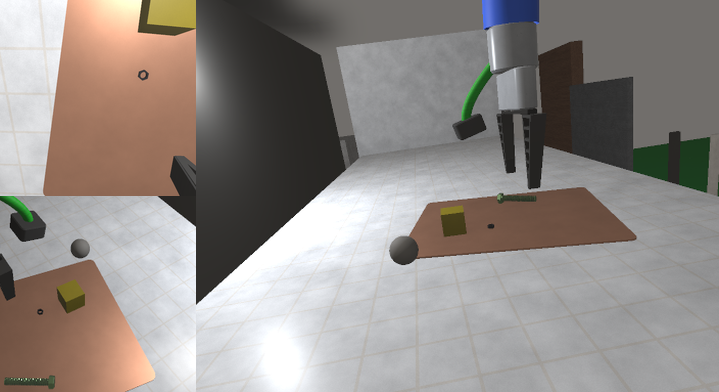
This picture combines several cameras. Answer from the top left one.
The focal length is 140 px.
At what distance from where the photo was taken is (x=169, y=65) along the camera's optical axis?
146mm

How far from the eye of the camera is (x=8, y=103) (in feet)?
0.57

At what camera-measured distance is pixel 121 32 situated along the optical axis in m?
0.14

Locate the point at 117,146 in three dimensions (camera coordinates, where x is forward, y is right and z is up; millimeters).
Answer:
(177, 25, -60)

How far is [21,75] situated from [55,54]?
0.05m

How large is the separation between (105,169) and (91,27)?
170 millimetres

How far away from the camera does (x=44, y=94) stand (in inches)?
6.63

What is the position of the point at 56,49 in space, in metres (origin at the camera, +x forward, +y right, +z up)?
(0.153, -0.043, 0.051)

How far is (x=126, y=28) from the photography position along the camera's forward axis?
5.51 inches

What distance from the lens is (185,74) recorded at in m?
0.15

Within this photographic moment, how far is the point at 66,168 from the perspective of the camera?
0.629 ft

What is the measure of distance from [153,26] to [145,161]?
15.5 cm

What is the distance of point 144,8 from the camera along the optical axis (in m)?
0.12

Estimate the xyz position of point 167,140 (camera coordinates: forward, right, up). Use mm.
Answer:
(170, 85, -53)

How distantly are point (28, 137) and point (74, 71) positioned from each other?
10.3 cm

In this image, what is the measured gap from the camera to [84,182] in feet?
0.64
